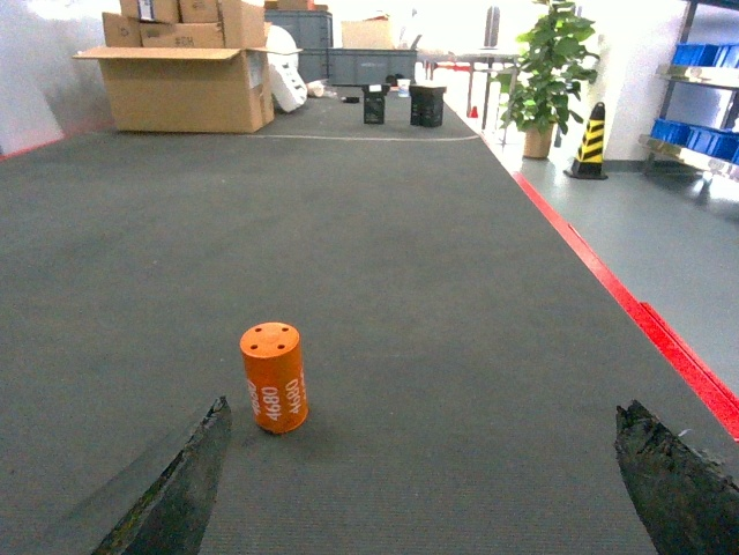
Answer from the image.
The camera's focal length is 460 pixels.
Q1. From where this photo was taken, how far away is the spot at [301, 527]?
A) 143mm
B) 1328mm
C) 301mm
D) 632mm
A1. C)

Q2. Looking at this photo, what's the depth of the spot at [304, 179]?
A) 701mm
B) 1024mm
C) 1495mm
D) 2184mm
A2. B)

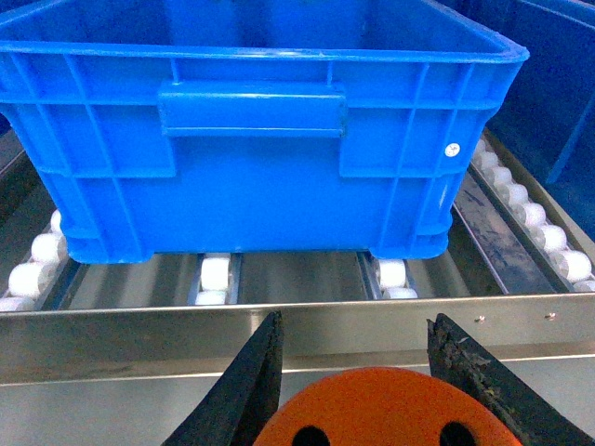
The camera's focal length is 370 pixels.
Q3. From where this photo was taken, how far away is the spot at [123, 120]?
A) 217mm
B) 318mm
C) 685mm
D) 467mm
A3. A)

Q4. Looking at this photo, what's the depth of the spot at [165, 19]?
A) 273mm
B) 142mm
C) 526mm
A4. C)

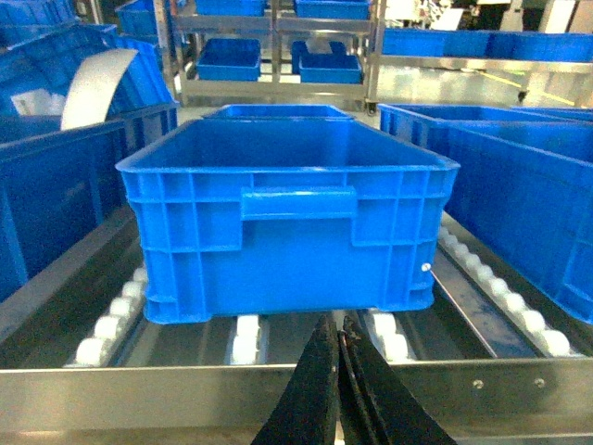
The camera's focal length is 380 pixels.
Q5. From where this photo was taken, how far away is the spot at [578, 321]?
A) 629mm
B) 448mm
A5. B)

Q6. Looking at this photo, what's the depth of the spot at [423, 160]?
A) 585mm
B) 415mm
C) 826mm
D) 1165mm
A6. B)

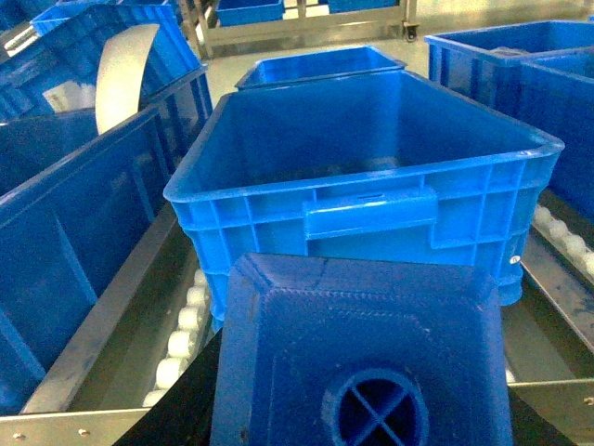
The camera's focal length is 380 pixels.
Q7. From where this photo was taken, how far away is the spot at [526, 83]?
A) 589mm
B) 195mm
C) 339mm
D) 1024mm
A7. A)

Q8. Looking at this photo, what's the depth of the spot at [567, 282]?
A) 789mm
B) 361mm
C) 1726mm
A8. B)

